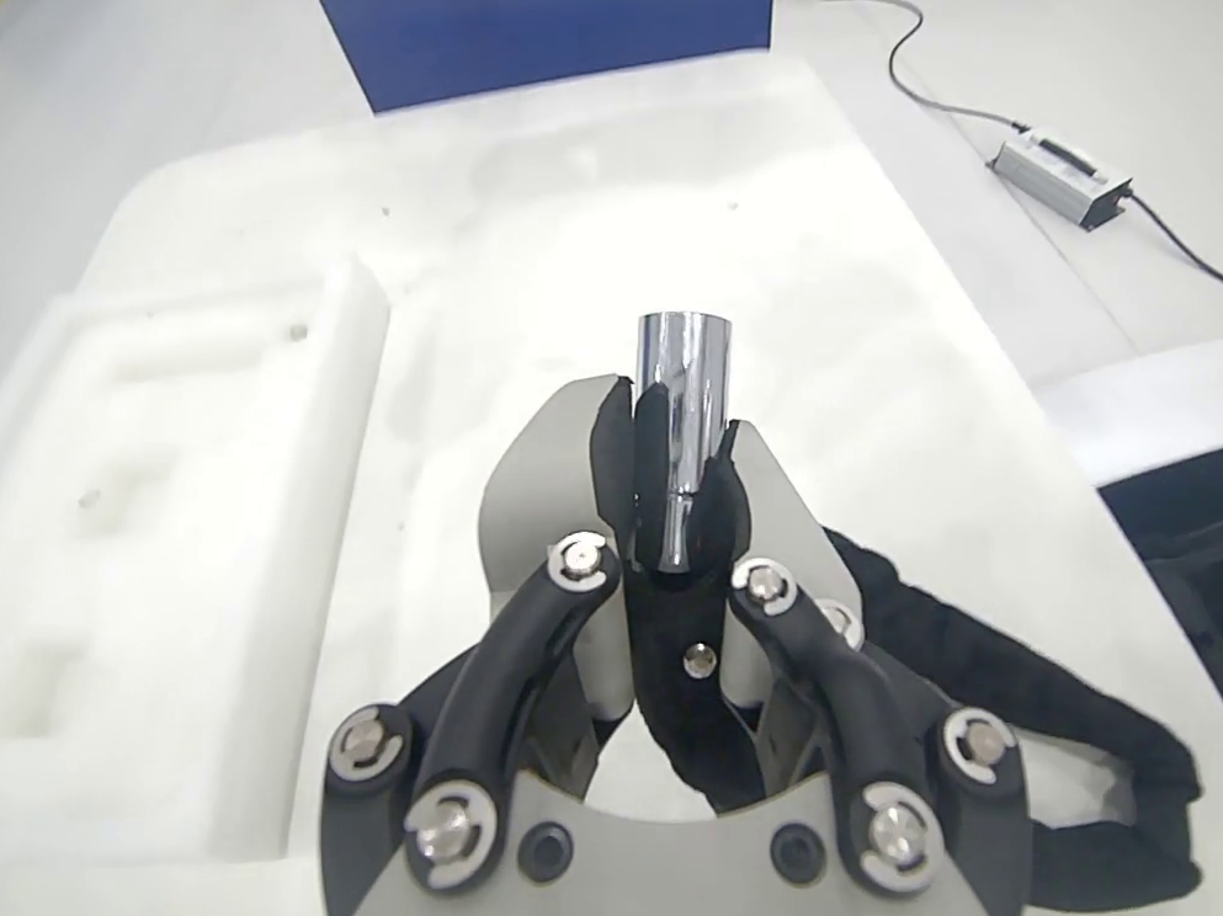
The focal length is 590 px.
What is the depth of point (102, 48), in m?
2.05
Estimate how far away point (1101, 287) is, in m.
1.16
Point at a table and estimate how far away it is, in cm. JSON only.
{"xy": [862, 293], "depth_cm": 35.7}
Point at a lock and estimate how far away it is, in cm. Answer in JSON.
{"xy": [679, 469], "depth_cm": 10.9}
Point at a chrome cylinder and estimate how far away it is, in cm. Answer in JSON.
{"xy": [686, 372], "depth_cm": 10.9}
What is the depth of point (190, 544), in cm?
25.3
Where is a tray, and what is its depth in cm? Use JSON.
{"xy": [171, 515], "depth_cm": 26.4}
